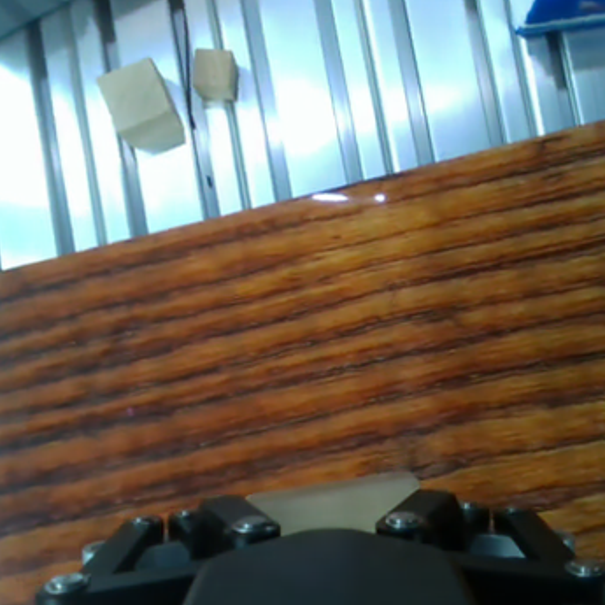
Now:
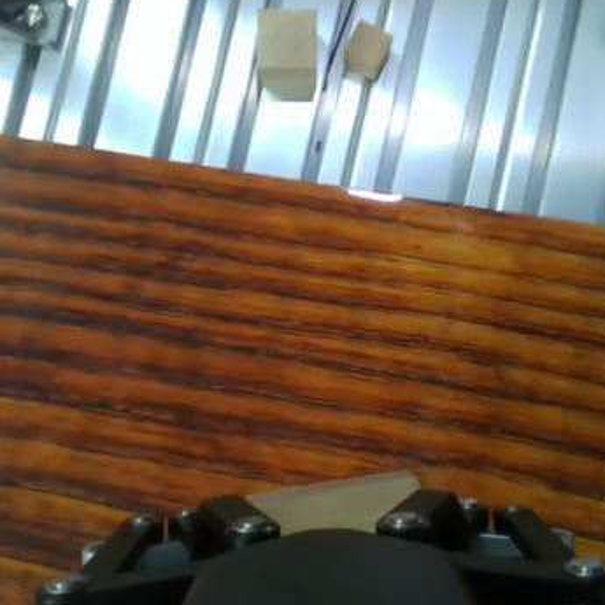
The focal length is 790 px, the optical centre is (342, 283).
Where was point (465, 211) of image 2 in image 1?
[367, 185]
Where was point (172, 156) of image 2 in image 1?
[77, 247]
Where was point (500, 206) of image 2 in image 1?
[397, 167]
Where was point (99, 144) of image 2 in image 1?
[5, 264]
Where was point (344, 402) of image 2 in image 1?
[326, 407]
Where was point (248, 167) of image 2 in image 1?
[151, 228]
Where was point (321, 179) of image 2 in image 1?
[223, 211]
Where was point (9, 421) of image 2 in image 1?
[25, 553]
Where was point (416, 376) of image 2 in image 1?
[382, 356]
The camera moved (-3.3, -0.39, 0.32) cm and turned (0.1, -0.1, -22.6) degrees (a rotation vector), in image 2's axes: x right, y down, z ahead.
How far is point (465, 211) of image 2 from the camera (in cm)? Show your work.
Match in image 1: (367, 185)
Lens distortion: small
Without the rotation = (367, 185) rotated by (-0.1, 0.1, 22.6) degrees = (404, 204)
Shift in x = 404 - 465 = -61 px
Pixels from centre = 404 - 342 = 62 px
Depth = (focal length * move right - pixels from centre * move ahead) / shift = (790 * (-3.3) - 62 * 0.32) / (-61) = (-2607 - 19.84) / (-61) = -2626.84 / (-61) = 43.1 cm
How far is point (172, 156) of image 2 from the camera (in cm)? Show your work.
Match in image 1: (77, 247)
Lens distortion: small
Without the rotation = (77, 247) rotated by (-0.1, 0.1, 22.6) degrees = (112, 150)
Shift in x = 112 - 172 = -60 px
Pixels from centre = 112 - 342 = -230 px
Depth = (focal length * move right - pixels from centre * move ahead) / shift = (790 * (-3.3) - (-230) * 0.32) / (-60) = (-2607 - (-73.6)) / (-60) = -2533.4 / (-60) = 42.2 cm
